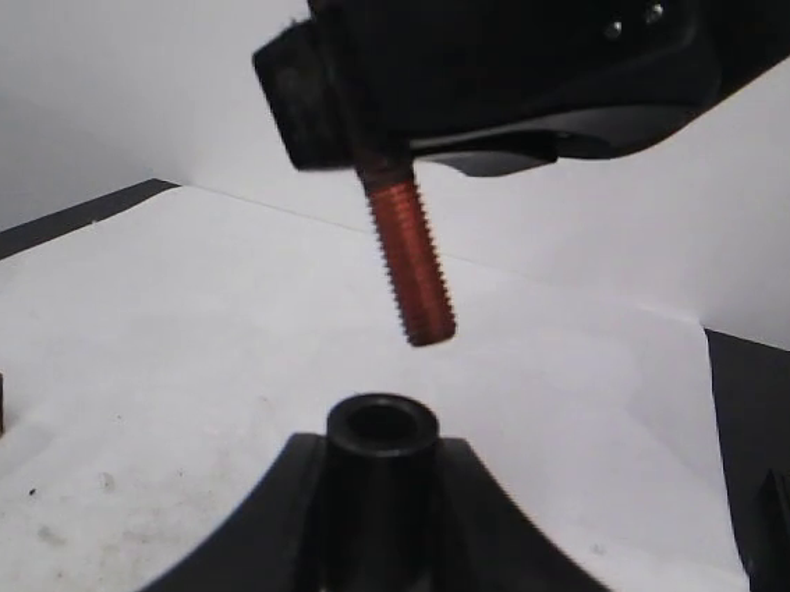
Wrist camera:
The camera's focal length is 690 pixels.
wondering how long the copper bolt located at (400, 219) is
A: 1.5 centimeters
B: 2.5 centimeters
B
